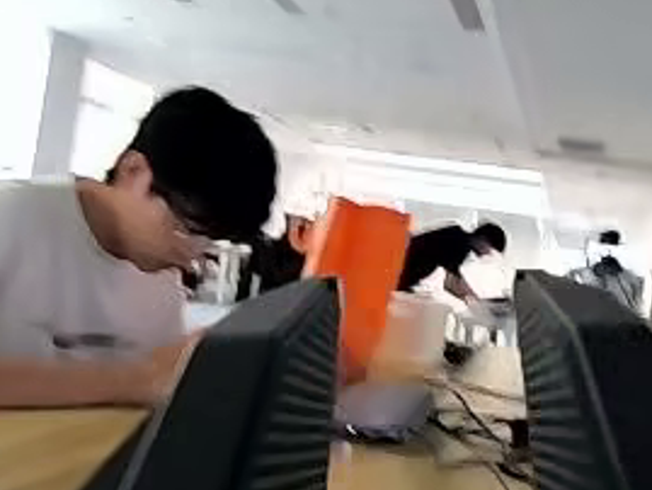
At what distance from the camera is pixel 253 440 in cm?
6.8

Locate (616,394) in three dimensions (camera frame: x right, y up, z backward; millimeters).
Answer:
(27, -14, -65)

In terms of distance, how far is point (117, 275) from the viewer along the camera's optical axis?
101.0 cm

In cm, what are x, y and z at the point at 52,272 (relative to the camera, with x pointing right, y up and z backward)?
(-32.6, -3.2, -97.8)

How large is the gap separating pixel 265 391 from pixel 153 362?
889mm

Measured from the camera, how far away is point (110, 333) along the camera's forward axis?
1.007 meters

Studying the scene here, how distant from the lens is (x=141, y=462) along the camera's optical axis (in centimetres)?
6.8

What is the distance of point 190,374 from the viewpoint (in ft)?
0.248

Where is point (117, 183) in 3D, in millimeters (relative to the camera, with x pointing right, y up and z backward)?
(-255, 79, -982)

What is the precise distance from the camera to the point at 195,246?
97.7cm

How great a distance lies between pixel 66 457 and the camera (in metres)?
0.704

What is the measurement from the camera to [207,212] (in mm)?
932

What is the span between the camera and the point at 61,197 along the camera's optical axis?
100.1 centimetres
